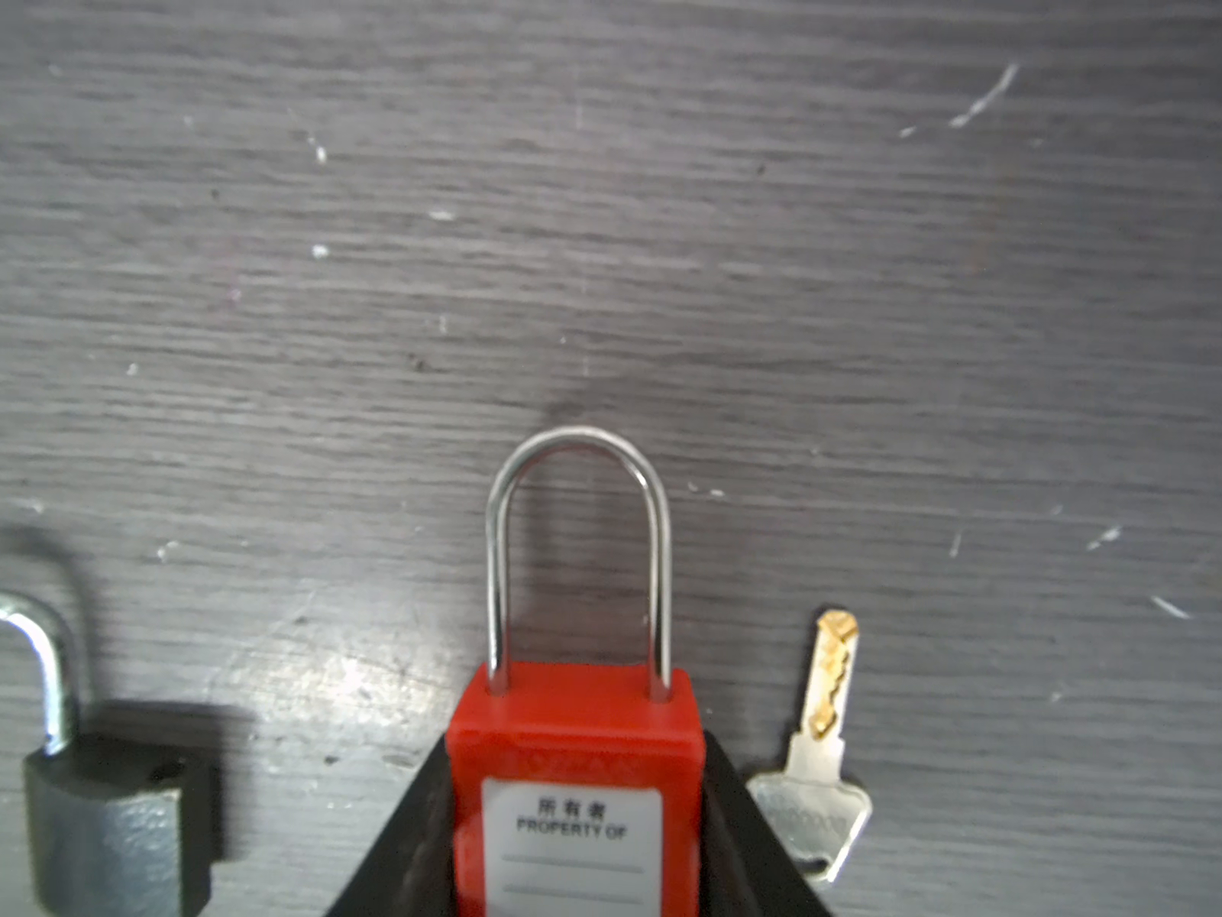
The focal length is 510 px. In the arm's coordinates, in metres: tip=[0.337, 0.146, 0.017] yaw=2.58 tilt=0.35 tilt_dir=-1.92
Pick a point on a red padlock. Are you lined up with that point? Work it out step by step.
Red padlock: pixel (577, 750)
Going straight down, the gripper lands at: (571, 757)
Offset right in the image ≈ 0.002 m
Offset up in the image ≈ 0.013 m
Image right, in the arm's axes = (cos(yaw), sin(yaw)) = (cos(2.58), sin(2.58)) = (-0.846, 0.533)
Image up, in the arm's axes = (-sin(yaw), cos(yaw)) = (-0.533, -0.846)
Move = offset right × image right + offset up × image up = 0.002 × (-0.846, 0.533) + 0.013 × (-0.533, -0.846) = (-0.009, -0.010) m
Target = tip + move = (0.337, 0.146) + (-0.009, -0.010) = (0.328, 0.136) m
Distance to move = √((-0.009)² + (-0.010)²) = 0.013 m
Lined up (within 0.02 m)? 0.013 < 0.02, so yes
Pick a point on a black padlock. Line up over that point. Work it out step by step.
Black padlock: pixel (118, 800)
Going straight down, the gripper lands at: (571, 757)
Offset right in the image ≈ -0.079 m
Offset up in the image ≈ -0.005 m
Image right, in the arm's axes = (cos(yaw), sin(yaw)) = (cos(2.58), sin(2.58)) = (-0.846, 0.533)
Image up, in the arm's axes = (-sin(yaw), cos(yaw)) = (-0.533, -0.846)
Move = offset right × image right + offset up × image up = -0.079 × (-0.846, 0.533) + (-0.005) × (-0.533, -0.846) = (0.069, -0.038) m
Target = tip + move = (0.337, 0.146) + (0.069, -0.038) = (0.406, 0.108) m
Distance to move = √(0.069² + (-0.038)²) = 0.079 m
Lined up already (within 0.02 m)? 0.079 ≥ 0.02, so no
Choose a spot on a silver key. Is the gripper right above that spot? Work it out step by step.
Silver key: pixel (816, 810)
Going straight down, the gripper lands at: (571, 757)
Offset right in the image ≈ 0.047 m
Offset up in the image ≈ -0.013 m
Image right, in the arm's axes = (cos(yaw), sin(yaw)) = (cos(2.58), sin(2.58)) = (-0.846, 0.533)
Image up, in the arm's axes = (-sin(yaw), cos(yaw)) = (-0.533, -0.846)
Move = offset right × image right + offset up × image up = 0.047 × (-0.846, 0.533) + (-0.013) × (-0.533, -0.846) = (-0.033, 0.036) m
Target = tip + move = (0.337, 0.146) + (-0.033, 0.036) = (0.304, 0.182) m
Distance to move = √((-0.033)² + 0.036²) = 0.049 m
Lined up (within 0.02 m)? 0.049 ≥ 0.02, so no
